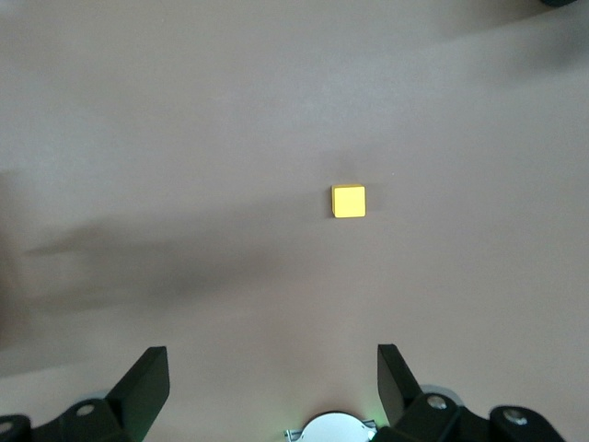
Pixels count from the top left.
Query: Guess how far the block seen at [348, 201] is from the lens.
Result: 0.587 meters.
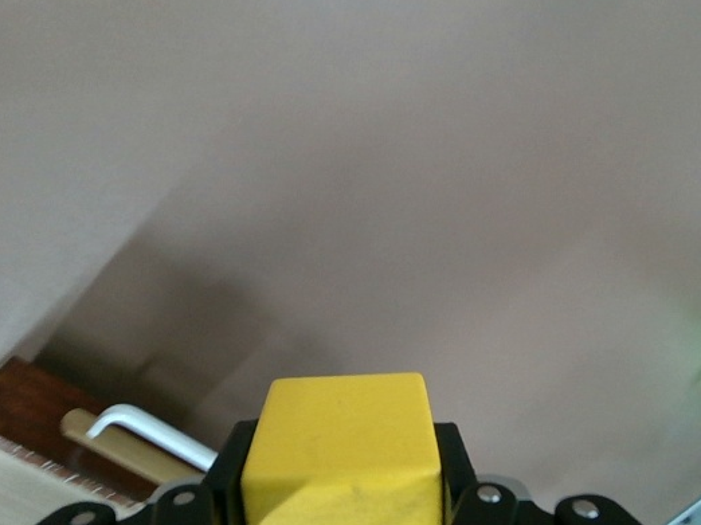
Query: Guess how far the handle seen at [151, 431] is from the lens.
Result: 0.420 meters.
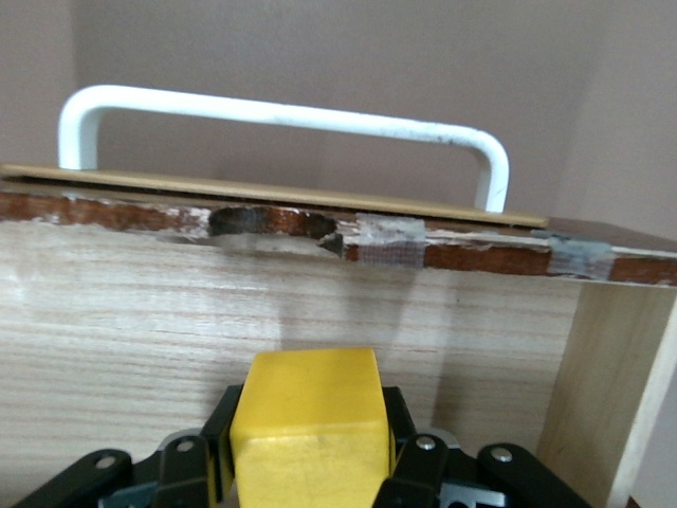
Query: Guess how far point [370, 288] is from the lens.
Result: 0.196 meters.
